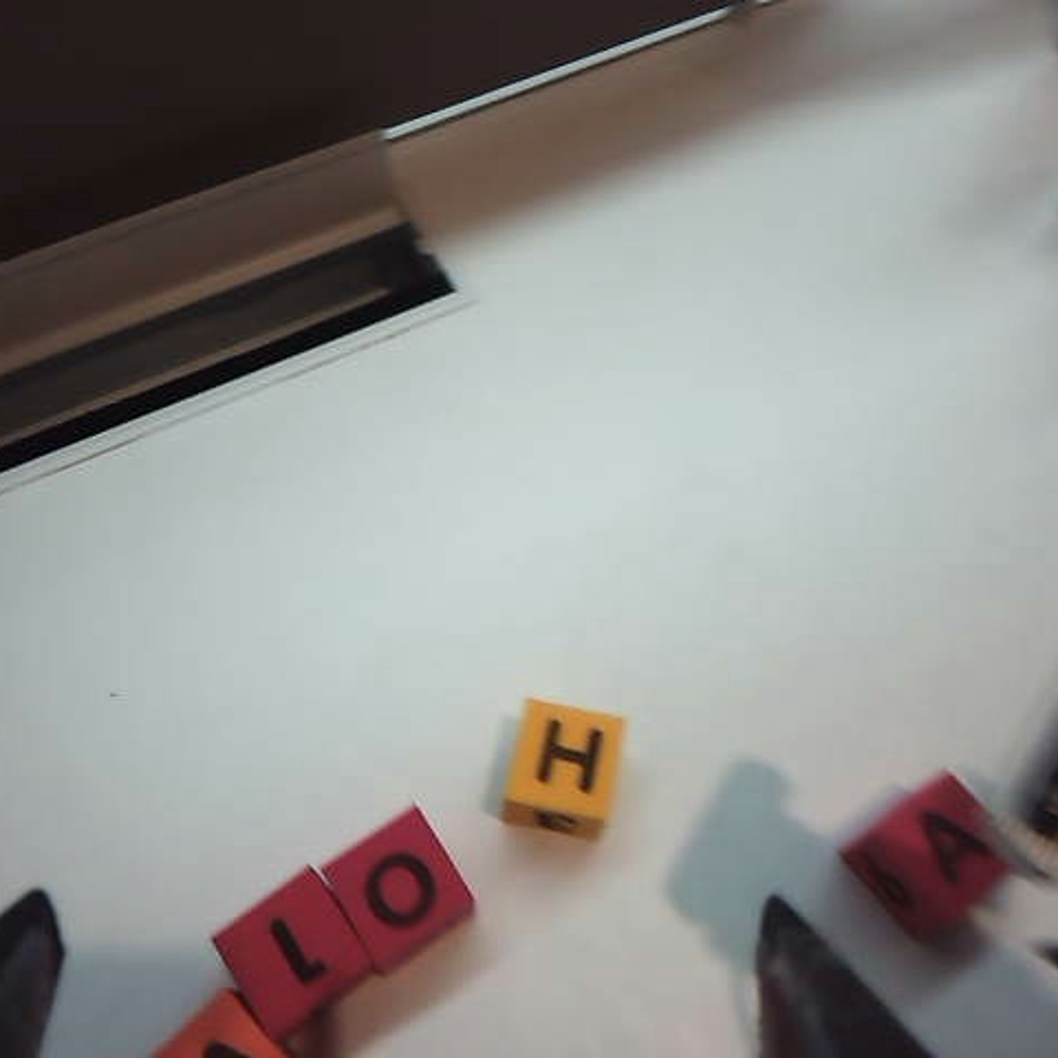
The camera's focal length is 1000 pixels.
depth to the pink-red block seen at (929, 860) (centimetres) = 45.1
grip width for the pink-red block seen at (929, 860) (centimetres) = 6.5
